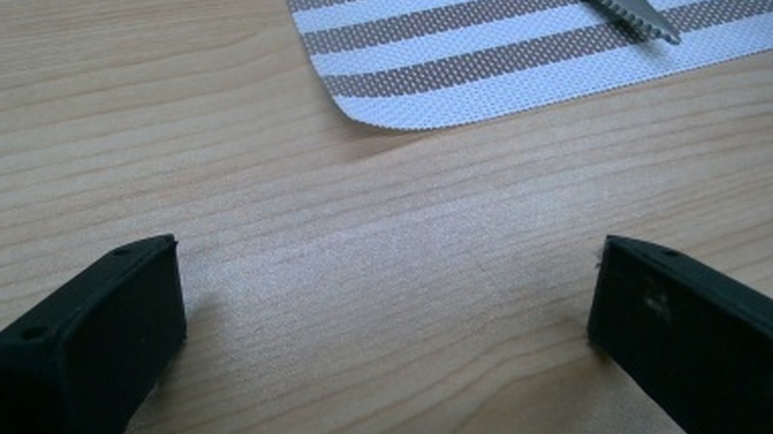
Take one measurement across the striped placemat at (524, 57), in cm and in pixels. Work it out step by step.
Real size: about 13.3 cm
Edge pixels: (311, 57), (733, 57)
Apparent size = 733 - 311 = 422 px
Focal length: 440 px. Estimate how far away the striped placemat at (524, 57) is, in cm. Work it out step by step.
Depth = focal length * real size / apparent size = 440 * 13.3 / 422 = 13.9 cm
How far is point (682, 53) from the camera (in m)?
0.138
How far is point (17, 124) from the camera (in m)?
0.121
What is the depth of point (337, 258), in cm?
10.5
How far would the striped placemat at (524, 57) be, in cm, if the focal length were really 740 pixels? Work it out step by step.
Depth = focal length * real size / apparent size = 740 * 13.3 / 422 = 23.3 cm
